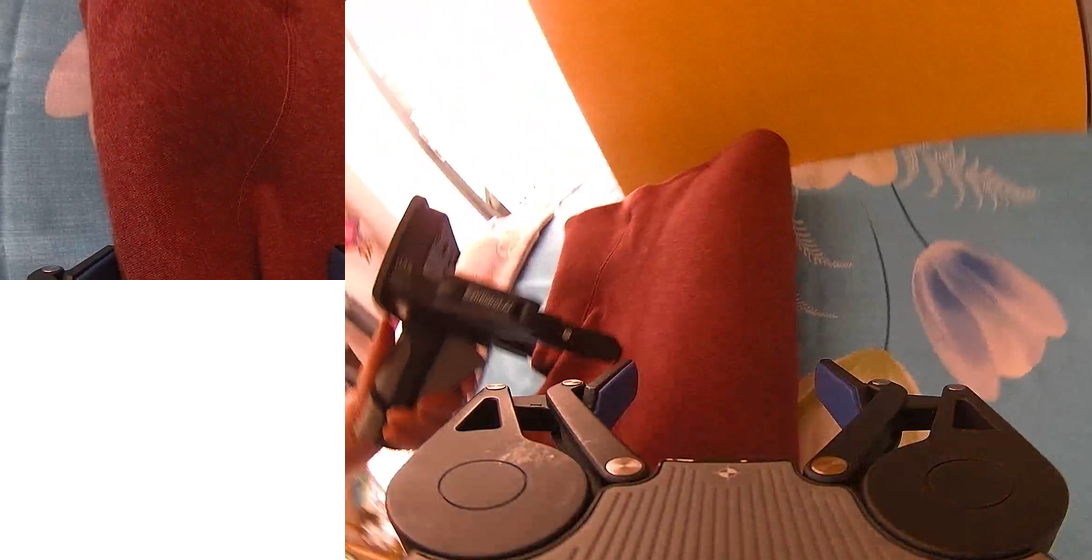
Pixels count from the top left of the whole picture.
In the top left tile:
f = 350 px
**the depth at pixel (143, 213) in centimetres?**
11.8 cm

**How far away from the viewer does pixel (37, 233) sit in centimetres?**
13.6 cm

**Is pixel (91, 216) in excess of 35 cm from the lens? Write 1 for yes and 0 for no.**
0

